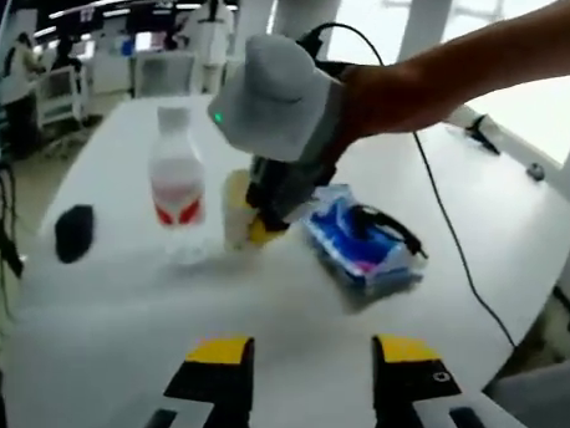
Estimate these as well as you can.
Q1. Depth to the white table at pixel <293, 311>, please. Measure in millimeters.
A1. The white table at pixel <293, 311> sits about 260 millimeters away.

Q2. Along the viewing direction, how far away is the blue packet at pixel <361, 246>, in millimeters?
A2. Somewhere near 320 millimeters.

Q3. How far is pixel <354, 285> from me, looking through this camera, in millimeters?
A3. I'd say 298 millimeters.

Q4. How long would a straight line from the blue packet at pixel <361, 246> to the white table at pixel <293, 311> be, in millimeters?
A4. It comes to 122 millimeters.

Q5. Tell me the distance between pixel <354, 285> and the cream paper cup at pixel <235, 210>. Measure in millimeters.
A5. approx 162 millimeters

